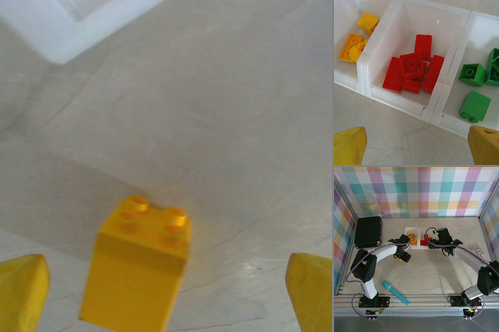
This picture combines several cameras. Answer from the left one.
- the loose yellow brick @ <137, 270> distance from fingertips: 0.4 in
